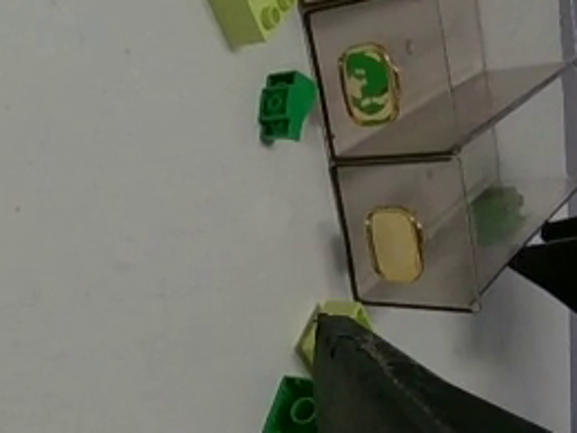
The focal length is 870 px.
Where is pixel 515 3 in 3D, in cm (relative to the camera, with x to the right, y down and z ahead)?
(14.8, -14.1, 61.6)

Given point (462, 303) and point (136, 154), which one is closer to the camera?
point (136, 154)

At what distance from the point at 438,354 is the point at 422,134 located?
18.9 cm

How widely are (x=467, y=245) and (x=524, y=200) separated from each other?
6.92 inches

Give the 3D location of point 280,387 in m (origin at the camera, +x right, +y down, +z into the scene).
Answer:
(-0.004, 0.081, 0.416)

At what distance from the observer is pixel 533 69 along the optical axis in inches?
23.83

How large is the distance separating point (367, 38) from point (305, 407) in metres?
0.176

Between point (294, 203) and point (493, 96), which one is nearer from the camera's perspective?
point (294, 203)

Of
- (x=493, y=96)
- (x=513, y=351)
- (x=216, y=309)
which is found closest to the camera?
(x=216, y=309)

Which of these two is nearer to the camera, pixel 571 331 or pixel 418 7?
pixel 418 7

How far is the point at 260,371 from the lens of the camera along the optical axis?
40.6 cm

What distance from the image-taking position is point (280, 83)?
0.411m

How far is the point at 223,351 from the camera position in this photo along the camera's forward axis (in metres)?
0.383

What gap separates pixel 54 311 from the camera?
301 mm

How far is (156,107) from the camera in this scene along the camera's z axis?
0.348m

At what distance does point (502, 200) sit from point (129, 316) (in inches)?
13.40

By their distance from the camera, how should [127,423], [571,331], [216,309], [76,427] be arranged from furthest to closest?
[571,331] > [216,309] > [127,423] > [76,427]

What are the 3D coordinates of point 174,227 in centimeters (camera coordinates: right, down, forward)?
(-4.7, 0.5, 35.6)

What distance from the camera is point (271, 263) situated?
41.5 cm

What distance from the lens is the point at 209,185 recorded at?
0.377 metres

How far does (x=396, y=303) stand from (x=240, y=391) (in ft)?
0.362

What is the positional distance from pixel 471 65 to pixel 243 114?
26.4cm

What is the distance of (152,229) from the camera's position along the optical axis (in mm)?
345
